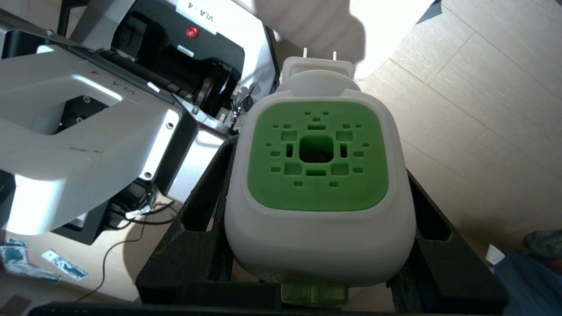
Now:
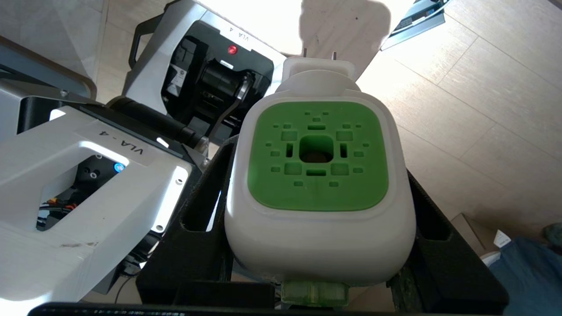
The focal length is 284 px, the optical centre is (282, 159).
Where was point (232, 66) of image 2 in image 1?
[192, 54]
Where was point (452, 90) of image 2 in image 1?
[444, 91]
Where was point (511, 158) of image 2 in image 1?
[500, 165]
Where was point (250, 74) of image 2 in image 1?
[217, 66]
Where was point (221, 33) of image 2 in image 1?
[177, 10]
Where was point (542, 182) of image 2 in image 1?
[528, 190]
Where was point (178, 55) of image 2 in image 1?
[123, 36]
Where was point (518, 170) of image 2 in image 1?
[506, 177]
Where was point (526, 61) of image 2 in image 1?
[521, 61]
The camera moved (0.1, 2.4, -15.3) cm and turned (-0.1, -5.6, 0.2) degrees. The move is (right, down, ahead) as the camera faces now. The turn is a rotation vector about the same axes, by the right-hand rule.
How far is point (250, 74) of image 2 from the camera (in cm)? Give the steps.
In image 1: (217, 66)
Lens distortion: small
Without the rotation = (217, 66) rotated by (0.1, 5.6, -0.2) degrees = (245, 67)
Shift in y = 67 - 74 = -7 px, too small to triangulate
Depth ≈ 88.3 cm
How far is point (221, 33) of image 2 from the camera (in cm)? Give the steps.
In image 1: (177, 10)
Lens distortion: small
Without the rotation = (177, 10) rotated by (0.1, 5.6, -0.2) degrees = (207, 14)
Shift in y = 14 - 33 = -19 px
Pixels from centre = 14 - 159 = -145 px
Depth = (focal length · move down - pixels from centre · move ahead) / shift = (284 · 2.4 - (-145) · (-15.3)) / (-19) = (681.6 - 2218.5) / (-19) = -1536.9 / (-19) = 80.9 cm
